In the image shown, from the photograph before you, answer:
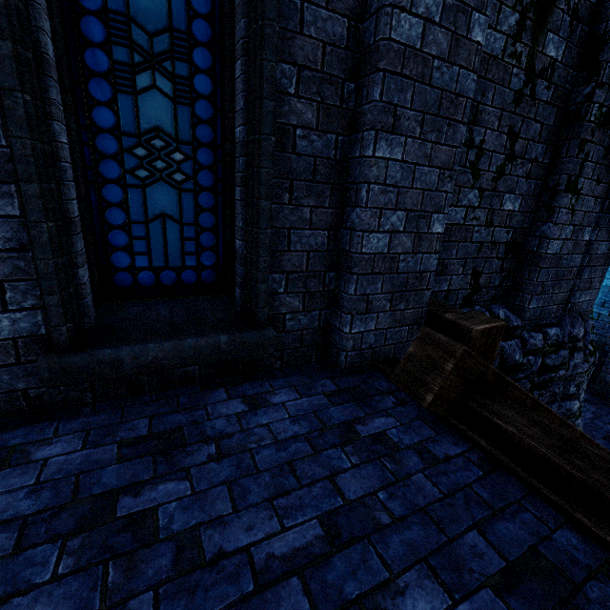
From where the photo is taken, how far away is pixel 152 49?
2137 millimetres

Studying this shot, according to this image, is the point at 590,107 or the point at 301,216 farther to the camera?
the point at 590,107

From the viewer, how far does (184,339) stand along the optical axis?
2.16 metres

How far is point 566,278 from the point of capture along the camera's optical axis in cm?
429

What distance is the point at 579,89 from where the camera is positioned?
11.3 feet

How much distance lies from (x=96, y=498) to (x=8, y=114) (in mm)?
1942

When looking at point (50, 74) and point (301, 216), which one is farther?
point (301, 216)

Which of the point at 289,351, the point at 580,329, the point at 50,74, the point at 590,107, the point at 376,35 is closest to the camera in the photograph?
the point at 50,74

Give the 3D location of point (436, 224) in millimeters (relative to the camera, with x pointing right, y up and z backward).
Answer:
(1230, 756, -2863)

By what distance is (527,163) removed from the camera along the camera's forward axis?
3.59m

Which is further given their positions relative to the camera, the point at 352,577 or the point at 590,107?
the point at 590,107

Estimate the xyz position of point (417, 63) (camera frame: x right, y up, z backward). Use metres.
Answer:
(0.84, 1.79, -2.26)

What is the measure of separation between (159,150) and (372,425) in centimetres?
264

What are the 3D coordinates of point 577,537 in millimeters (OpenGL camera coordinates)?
(1418, -1209, -1589)

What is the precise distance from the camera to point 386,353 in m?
3.13

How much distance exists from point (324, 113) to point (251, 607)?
2945mm

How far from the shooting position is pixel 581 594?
53.0 inches

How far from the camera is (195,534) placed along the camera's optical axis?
1.46 meters

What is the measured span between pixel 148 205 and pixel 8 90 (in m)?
1.04

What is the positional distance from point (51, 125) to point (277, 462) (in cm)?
233

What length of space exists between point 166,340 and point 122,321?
0.42m

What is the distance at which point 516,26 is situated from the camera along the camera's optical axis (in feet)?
9.50

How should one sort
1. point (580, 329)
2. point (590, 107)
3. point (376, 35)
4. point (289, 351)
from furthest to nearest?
1. point (580, 329)
2. point (590, 107)
3. point (289, 351)
4. point (376, 35)
